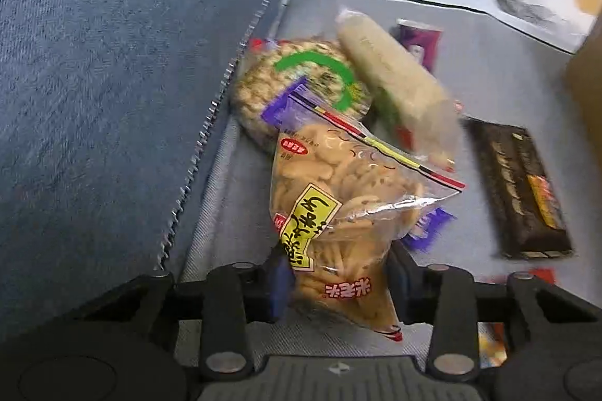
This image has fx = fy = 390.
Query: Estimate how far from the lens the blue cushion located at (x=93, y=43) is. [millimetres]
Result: Approx. 98 mm.
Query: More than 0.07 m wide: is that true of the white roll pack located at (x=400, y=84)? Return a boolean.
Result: False
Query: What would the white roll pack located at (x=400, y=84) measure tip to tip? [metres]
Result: Approx. 0.125 m.
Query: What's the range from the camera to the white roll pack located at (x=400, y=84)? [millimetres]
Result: Approx. 220 mm.
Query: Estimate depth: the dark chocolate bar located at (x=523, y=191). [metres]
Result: Approx. 0.228 m.
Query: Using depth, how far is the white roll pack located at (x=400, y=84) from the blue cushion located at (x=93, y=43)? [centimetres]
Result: Approx. 16.4 cm.
